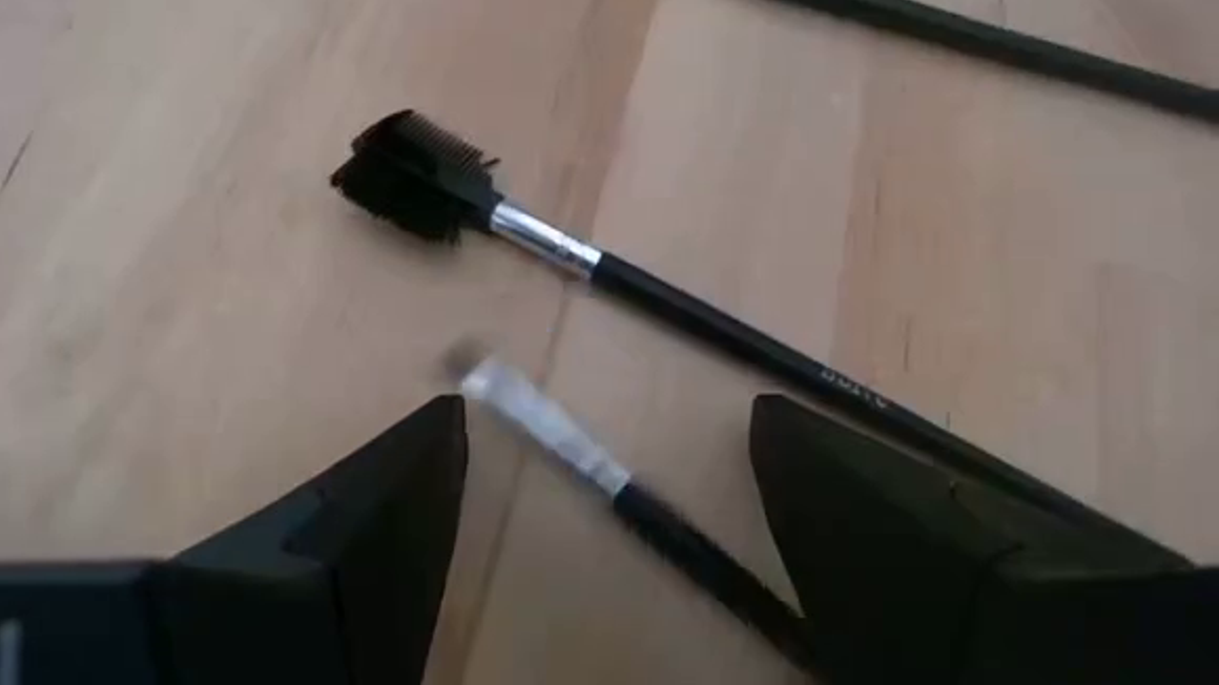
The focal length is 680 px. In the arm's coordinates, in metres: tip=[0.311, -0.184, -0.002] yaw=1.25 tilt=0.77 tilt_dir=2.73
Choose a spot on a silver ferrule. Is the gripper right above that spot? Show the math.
Silver ferrule: pixel (545, 429)
Going straight down, the gripper lands at: (606, 445)
Offset right in the image ~ -0.010 m
Offset up in the image ~ 0.003 m
Image right, in the arm's axes = (cos(yaw), sin(yaw)) = (cos(1.25), sin(1.25)) = (0.315, 0.949)
Image up, in the arm's axes = (-sin(yaw), cos(yaw)) = (-0.949, 0.315)
Move = offset right * image right + offset up * image up = -0.010 * (0.315, 0.949) + 0.003 * (-0.949, 0.315) = (-0.006, -0.009) m
New position = tip + move = (0.311, -0.184) + (-0.006, -0.009) = (0.305, -0.193) m
Distance to move = sqrt((-0.006)**2 + (-0.009)**2) = 0.011 m
Lined up (within 0.02 m)? 0.011 < 0.02, so yes
